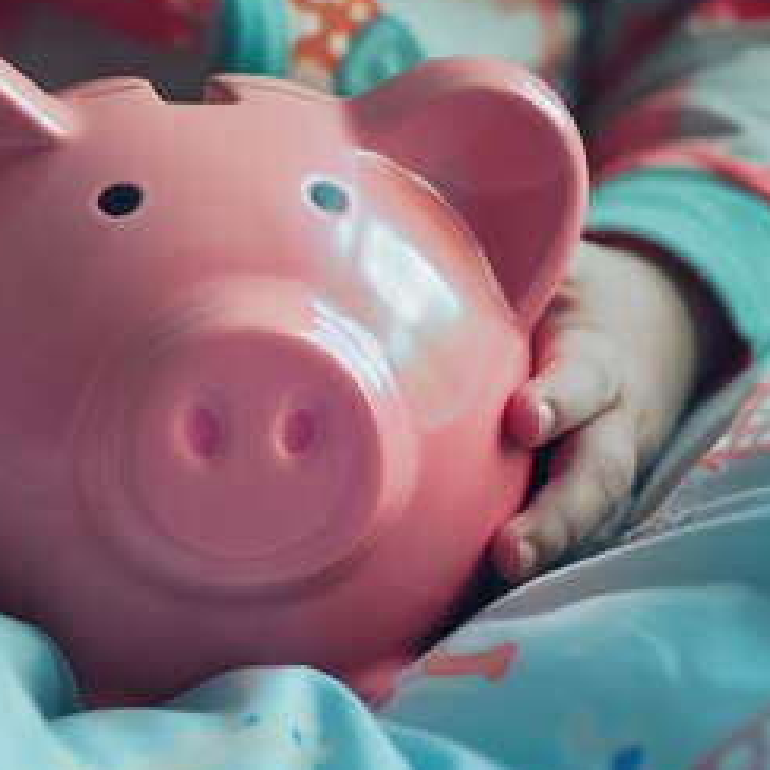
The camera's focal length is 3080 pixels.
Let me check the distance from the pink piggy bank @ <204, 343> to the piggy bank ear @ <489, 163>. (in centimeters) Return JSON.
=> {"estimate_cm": 9.1}
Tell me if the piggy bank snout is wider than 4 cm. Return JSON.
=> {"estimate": true}
